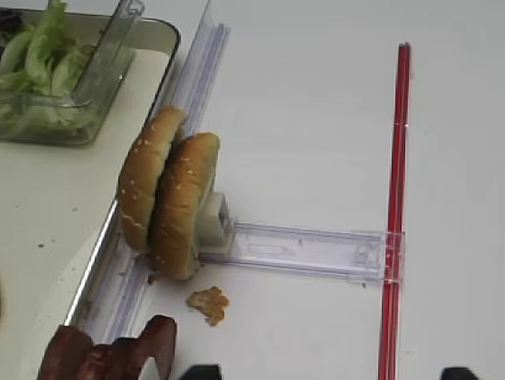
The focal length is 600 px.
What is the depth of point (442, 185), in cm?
44.1
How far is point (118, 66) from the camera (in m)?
0.484
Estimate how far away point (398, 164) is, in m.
0.452
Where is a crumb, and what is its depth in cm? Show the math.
Position in the image: (210, 301)
Endpoints: (197, 292), (223, 313)
Size in pixels = √((223 - 197)² + (313 - 292)²) = 33 px
Physical size ≈ 2.2 cm
Depth = focal length · physical size / size in pixels = 600 · 2.2 / 33 = 40.0 cm
